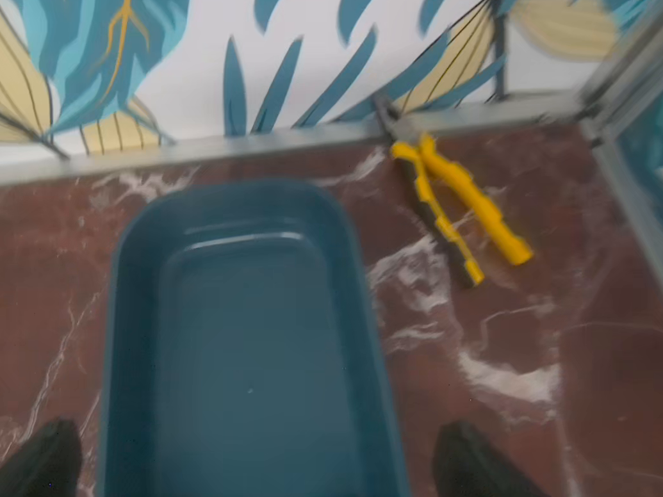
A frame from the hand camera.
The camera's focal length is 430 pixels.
The image puts the point at (271, 275) at a depth of 35 centimetres.
The depth of the point at (438, 263) is 36 centimetres.
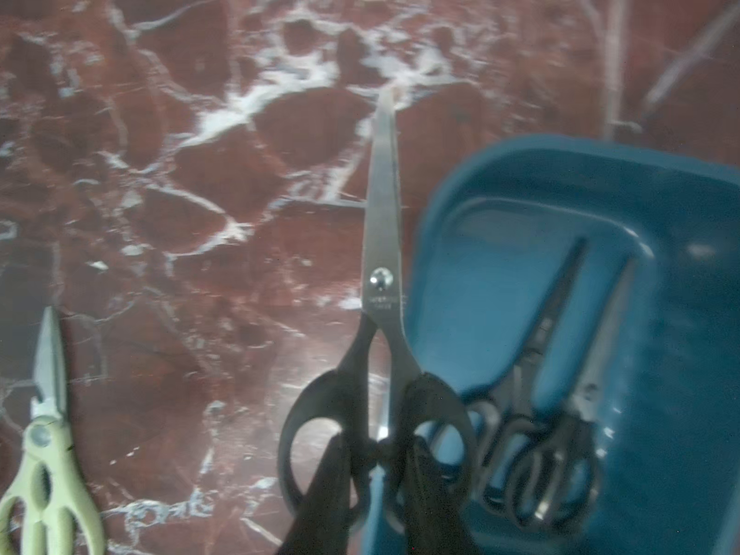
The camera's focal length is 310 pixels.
The image puts the point at (231, 395) at a depth of 22 centimetres.
The depth of the point at (86, 521) is 23 centimetres.
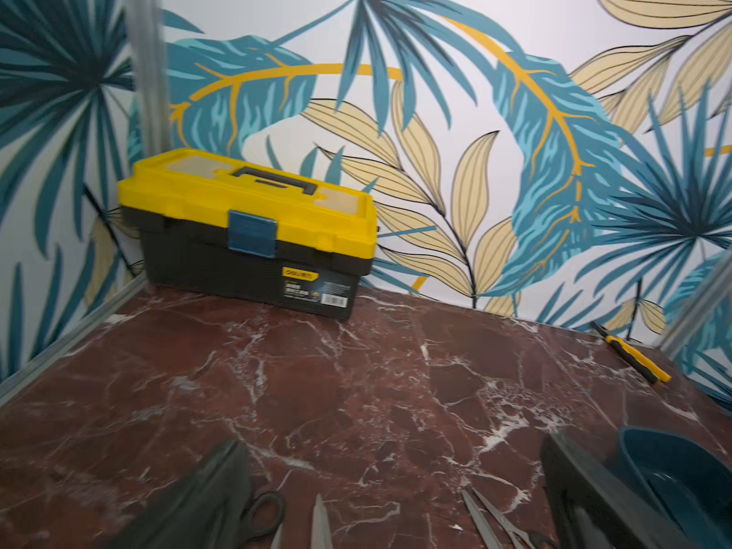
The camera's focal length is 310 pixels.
The image puts the point at (573, 510) at a depth of 8 centimetres.
The depth of the point at (656, 444) is 40 centimetres.
